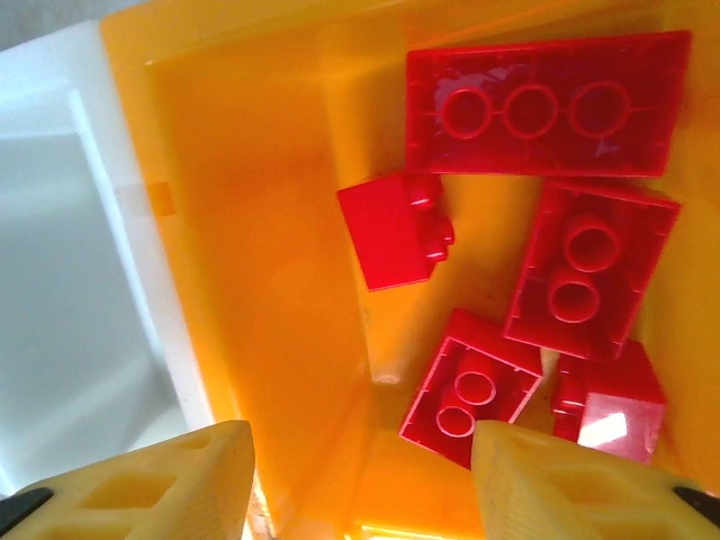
Query: Guess how far the white bin at <68, 282> is from the lens.
1: 0.12m
2: 0.18m
Result: 2
Query: Report the depth value at the surface at <179, 30>.
1: 0.04m
2: 0.14m
3: 0.08m
Result: 3
Query: When you look at this photo, can you tell me which of the two, the surface at <493, 66> or the surface at <323, 210>, is positioned farther away from the camera that took it?
1: the surface at <493, 66>
2: the surface at <323, 210>
Result: 2
Query: I need the actual distance from the surface at <323, 210> to the white bin at <68, 282>, not the on-screen one.
1: 0.05m
2: 0.20m
3: 0.07m
4: 0.12m
Result: 4
Query: What distance separates the orange bin at <260, 225> from the surface at <222, 406>?
1: 0.07m
2: 0.05m
Result: 2
